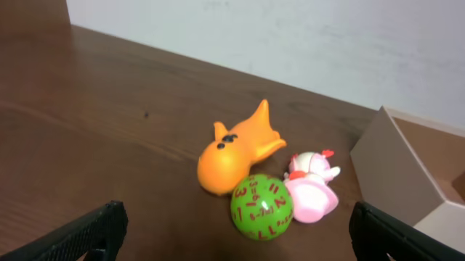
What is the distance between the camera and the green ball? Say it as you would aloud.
twenty-two centimetres
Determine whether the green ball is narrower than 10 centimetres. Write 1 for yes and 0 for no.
1
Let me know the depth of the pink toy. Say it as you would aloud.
twenty-five centimetres
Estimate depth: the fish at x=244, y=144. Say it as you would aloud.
twenty-seven centimetres
